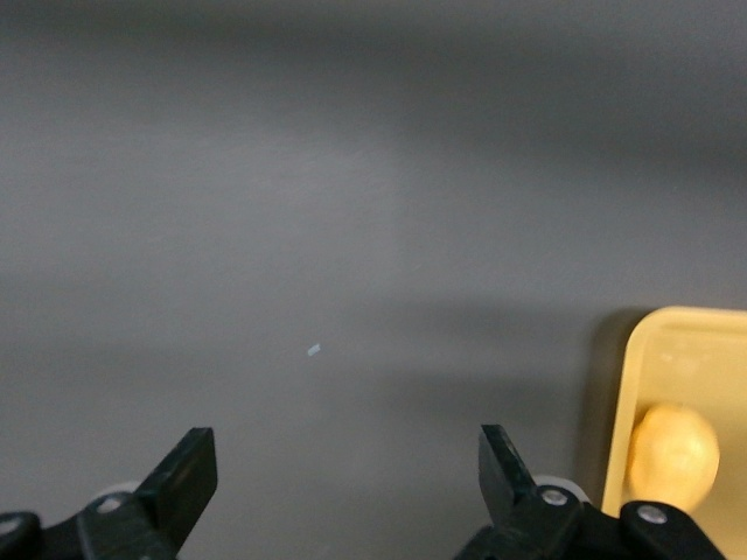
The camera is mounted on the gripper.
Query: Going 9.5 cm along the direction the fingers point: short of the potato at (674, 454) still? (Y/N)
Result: Y
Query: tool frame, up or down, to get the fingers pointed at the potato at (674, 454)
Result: down
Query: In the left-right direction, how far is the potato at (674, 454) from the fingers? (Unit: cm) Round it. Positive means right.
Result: 25
